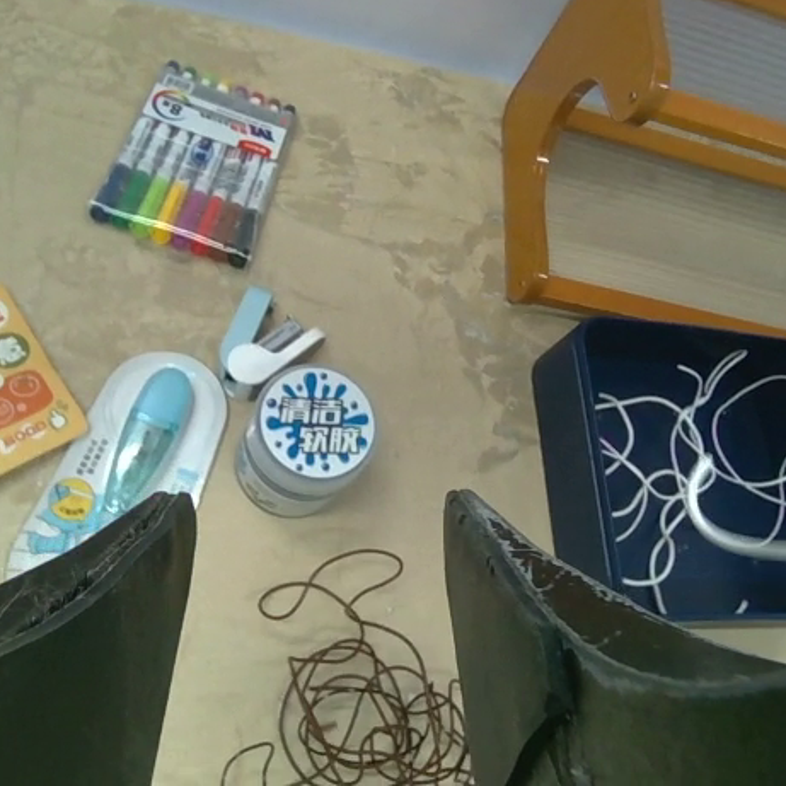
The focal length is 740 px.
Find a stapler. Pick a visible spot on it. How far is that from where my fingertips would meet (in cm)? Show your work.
Where the fingertips would meet: pixel (316, 508), depth ≈ 14.8 cm
Stapler: pixel (261, 352), depth ≈ 42.0 cm
Ahead = object depth − fingertip depth = 42.0 − 14.8 = 27.2 cm
Right of the fingertips ≈ -4.6 cm
Down from the fingertips ≈ -4.3 cm
Total distance = √(ahead² + right² + down²) = √(27.2² + (-4.6)² + (-4.3)²) = 27.9 cm
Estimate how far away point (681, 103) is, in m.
0.405
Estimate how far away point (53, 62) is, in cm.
49.2
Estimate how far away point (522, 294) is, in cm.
49.8
